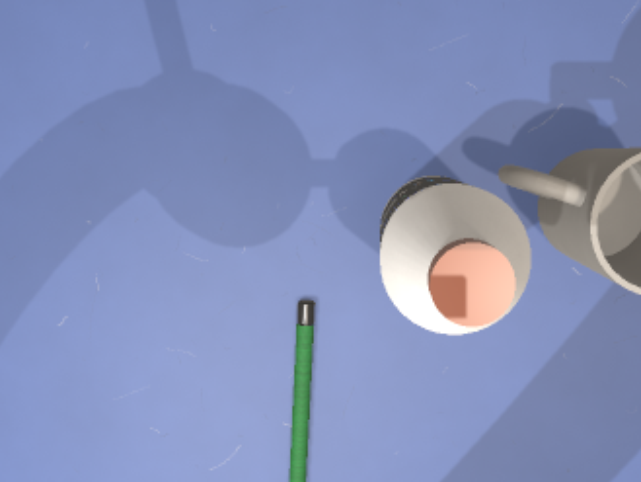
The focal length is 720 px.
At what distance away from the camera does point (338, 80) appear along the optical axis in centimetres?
42.8

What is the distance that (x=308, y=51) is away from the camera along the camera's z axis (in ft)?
1.40

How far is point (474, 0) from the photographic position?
41.6cm

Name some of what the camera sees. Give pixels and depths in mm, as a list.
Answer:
- pen (301,402): 443 mm
- bottle (462,266): 247 mm

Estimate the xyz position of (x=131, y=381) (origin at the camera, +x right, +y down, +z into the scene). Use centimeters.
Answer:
(-11.8, 8.9, 46.1)

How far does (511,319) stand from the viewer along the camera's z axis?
0.44 metres

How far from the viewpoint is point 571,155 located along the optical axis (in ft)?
1.37

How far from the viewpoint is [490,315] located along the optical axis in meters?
0.25

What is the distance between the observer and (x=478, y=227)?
0.27 metres

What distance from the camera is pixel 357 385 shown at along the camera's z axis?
1.475 ft
